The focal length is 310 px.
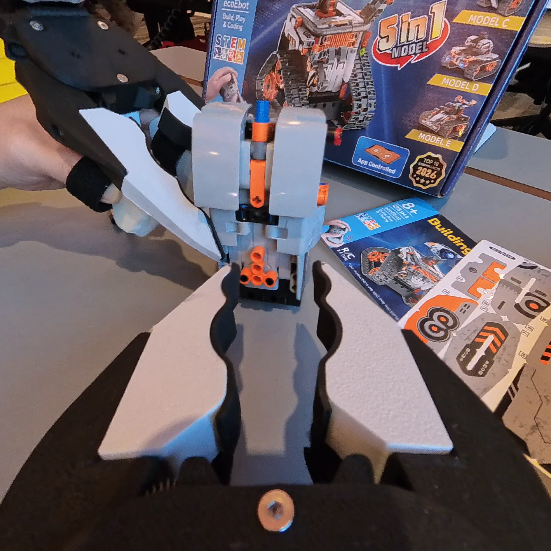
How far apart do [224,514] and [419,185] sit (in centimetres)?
31.3

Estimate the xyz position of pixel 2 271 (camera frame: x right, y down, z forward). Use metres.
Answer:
(-0.216, -0.002, 0.254)

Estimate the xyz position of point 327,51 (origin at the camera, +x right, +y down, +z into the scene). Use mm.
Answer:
(52, -216, 317)

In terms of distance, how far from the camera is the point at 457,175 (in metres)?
0.28

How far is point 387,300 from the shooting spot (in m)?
0.23

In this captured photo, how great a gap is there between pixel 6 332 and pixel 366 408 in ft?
0.81

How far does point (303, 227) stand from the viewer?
0.17m

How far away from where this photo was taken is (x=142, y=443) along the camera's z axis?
0.06 metres

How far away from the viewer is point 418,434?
63mm

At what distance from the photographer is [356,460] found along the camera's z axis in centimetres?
5.8

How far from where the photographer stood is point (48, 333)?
0.21 m

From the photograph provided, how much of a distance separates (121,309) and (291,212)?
0.486ft

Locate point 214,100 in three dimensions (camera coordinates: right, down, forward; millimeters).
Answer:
(-75, -217, 408)

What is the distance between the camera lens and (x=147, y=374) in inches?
3.10

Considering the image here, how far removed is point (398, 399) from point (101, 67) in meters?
0.22

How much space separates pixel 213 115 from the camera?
0.15 m

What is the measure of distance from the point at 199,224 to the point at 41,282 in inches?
6.14
